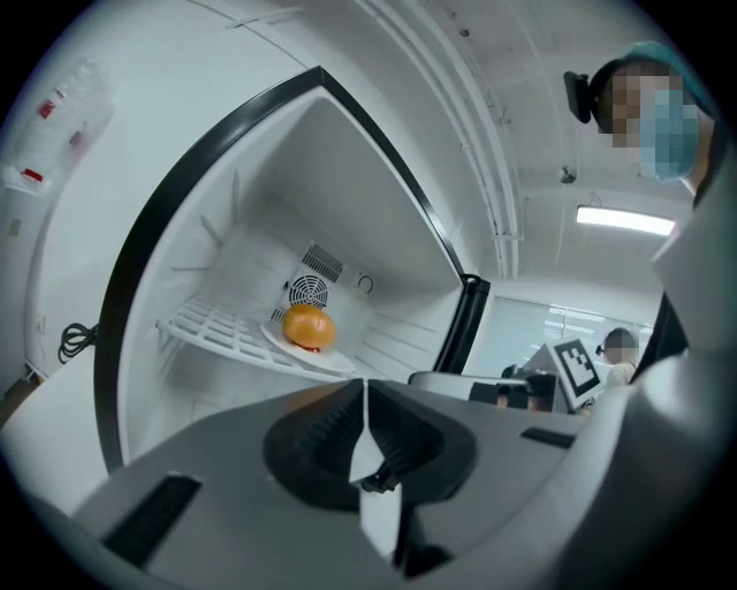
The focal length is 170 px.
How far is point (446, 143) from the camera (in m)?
1.366
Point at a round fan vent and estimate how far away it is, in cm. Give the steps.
Position in the image: (308, 289)
Edge pixels: (291, 288), (327, 293)
Apparent span = √((327 − 291)² + (293 − 288)²) = 36 px
Actual span ≈ 7.6 cm
Distance from the camera = focal length × actual span / apparent span = 170 × 7.6 / 36 = 35.9 cm
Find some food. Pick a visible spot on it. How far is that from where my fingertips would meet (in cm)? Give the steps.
Where the fingertips would meet: at (379, 374), depth ≈ 11.0 cm
Food: at (308, 326), depth ≈ 23.0 cm
Ahead = object depth − fingertip depth = 23.0 − 11.0 = 12.0 cm
Right of the fingertips ≈ -9.1 cm
Down from the fingertips ≈ -0.9 cm
Straight-line distance = √(ahead² + right² + down²) = √(12.0² + (-9.1)² + (-0.9)²) = 15.1 cm
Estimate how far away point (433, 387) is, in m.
0.134
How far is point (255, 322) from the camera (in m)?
0.269
